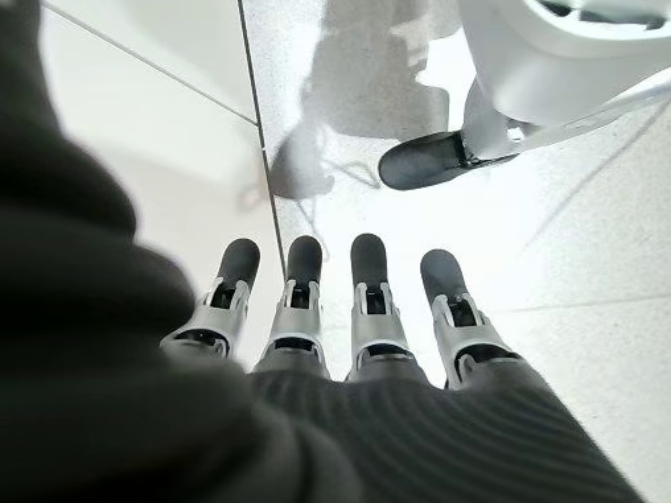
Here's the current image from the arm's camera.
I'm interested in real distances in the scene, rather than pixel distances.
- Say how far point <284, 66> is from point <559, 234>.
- Roughly 407 millimetres.
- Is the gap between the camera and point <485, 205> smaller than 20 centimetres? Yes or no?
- No.
